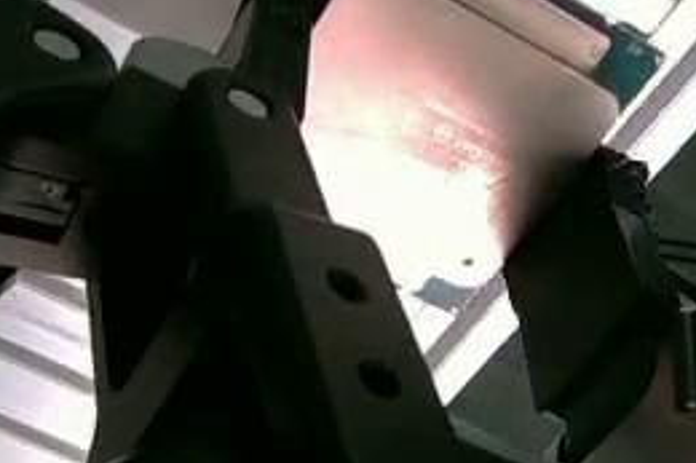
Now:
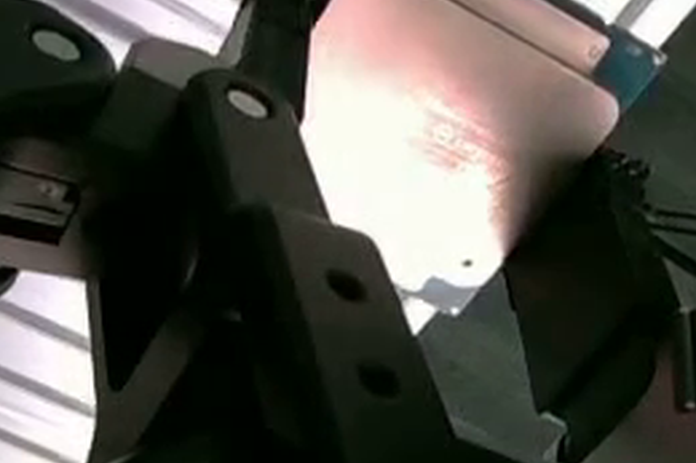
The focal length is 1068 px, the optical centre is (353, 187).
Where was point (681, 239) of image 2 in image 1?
[693, 269]
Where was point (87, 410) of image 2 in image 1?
out of view
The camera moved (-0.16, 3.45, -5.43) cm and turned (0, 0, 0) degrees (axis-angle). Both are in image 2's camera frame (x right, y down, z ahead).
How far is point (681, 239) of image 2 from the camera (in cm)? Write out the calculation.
Same point in image 1: (693, 269)
Lens distortion: small
Corrected for the turn = (693, 269) rotated by (0, 0, 0) degrees = (693, 269)
Parallax in y = 269 - 239 = 30 px
Pixels from centre = 269 - 187 = 82 px
Depth = (focal length * move down - pixels from centre * move ahead) / parallax = (1068 * 3.45 - 82 * (-5.43)) / 30 = (3684.6 - (-445.26)) / 30 = 4129.86 / 30 = 137.7 cm
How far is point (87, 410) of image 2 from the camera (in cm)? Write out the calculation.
Same point in image 1: out of view, so can't triangulate
Estimated depth ~ 53.6 cm
